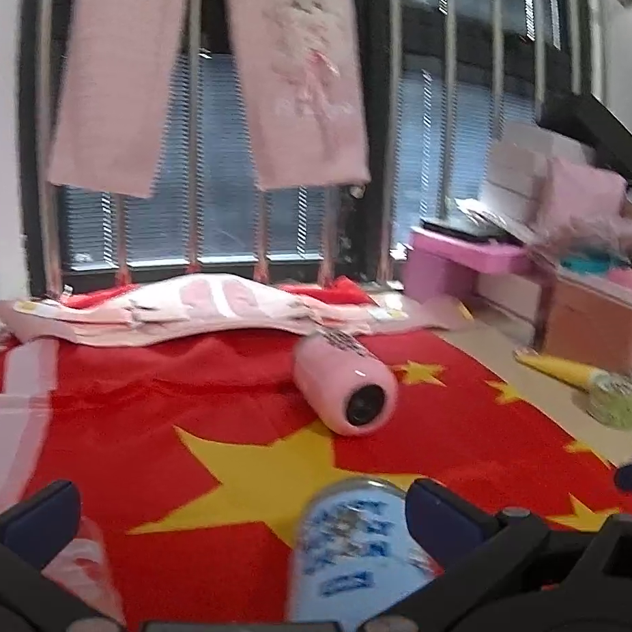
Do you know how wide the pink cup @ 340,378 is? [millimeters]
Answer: 78
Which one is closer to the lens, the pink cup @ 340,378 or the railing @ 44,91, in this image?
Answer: pink cup
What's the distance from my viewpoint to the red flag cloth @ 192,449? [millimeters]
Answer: 477
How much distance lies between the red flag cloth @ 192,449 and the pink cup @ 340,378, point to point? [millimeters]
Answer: 155
